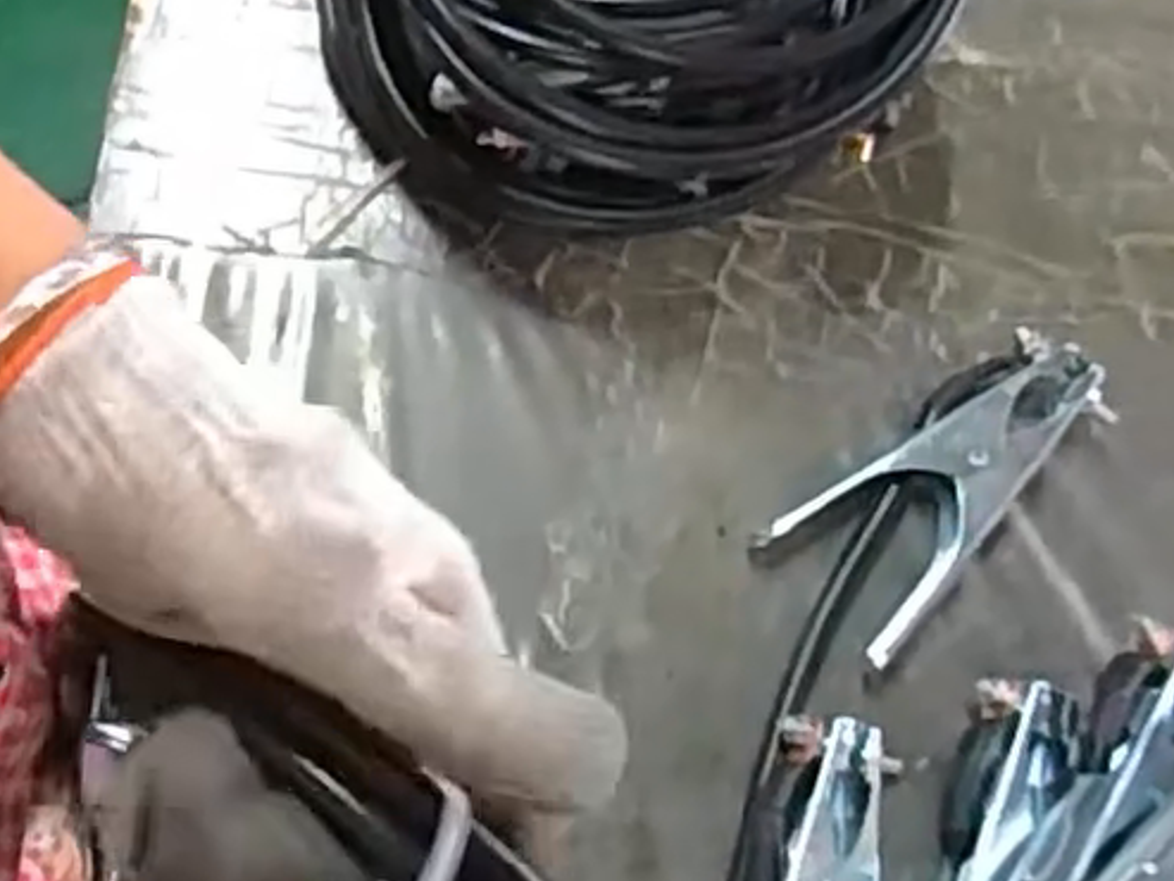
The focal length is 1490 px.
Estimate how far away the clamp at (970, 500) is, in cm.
51.4
